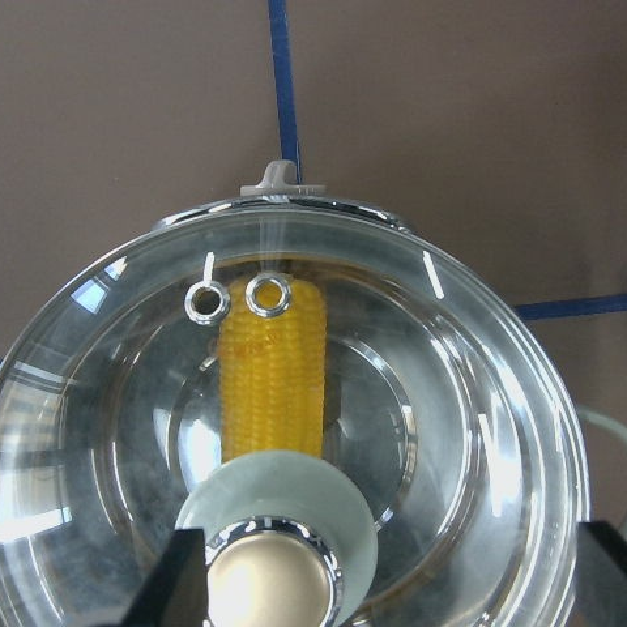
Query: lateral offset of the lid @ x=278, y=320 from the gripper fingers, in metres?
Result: left: 0.040 m
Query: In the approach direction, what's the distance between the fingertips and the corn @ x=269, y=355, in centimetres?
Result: 11.3 cm
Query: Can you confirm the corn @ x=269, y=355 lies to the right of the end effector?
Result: no
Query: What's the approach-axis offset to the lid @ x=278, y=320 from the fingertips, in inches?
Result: 4.3 in
